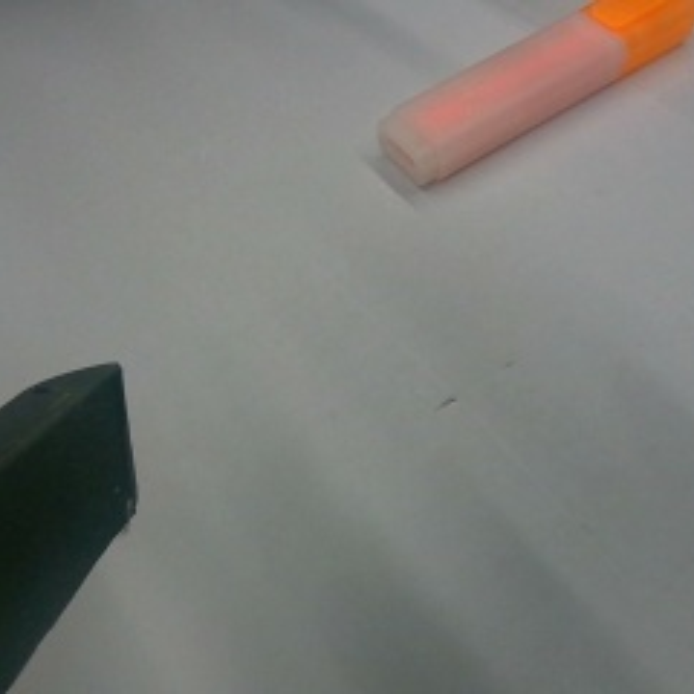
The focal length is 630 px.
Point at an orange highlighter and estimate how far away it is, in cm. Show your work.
Position in the image: (478, 108)
Endpoints: (521, 40), (558, 112)
Span in the image = √((558 - 521)² + (112 - 40)²) = 81 px
True span ≈ 2.5 cm
Depth = focal length · true span / span in the image = 630 · 2.5 / 81 = 19.4 cm
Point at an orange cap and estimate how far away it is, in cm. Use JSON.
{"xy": [660, 33], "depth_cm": 20.1}
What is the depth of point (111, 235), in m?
0.191
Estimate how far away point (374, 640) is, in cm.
13.0
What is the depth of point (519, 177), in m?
0.190
